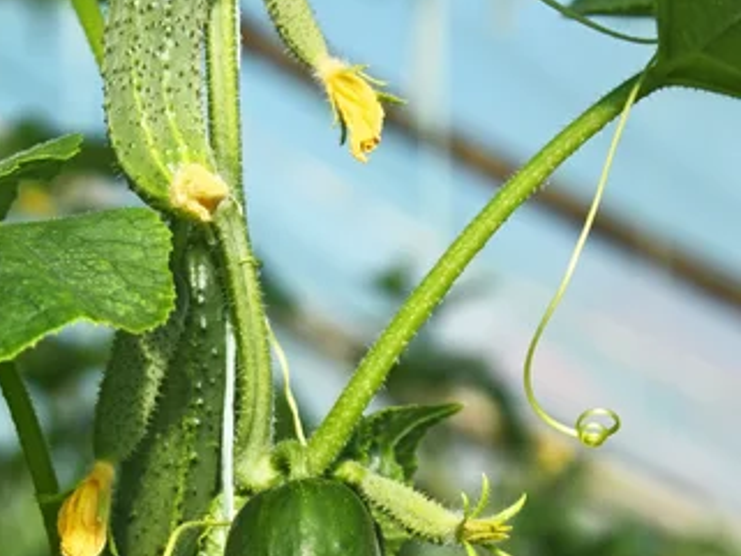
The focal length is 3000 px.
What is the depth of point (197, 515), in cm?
62.6
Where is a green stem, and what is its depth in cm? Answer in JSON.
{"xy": [451, 271], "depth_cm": 60.9}
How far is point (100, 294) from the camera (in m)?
0.56
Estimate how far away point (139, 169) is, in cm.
58.1
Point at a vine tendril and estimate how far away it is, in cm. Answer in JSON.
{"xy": [594, 416], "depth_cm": 66.1}
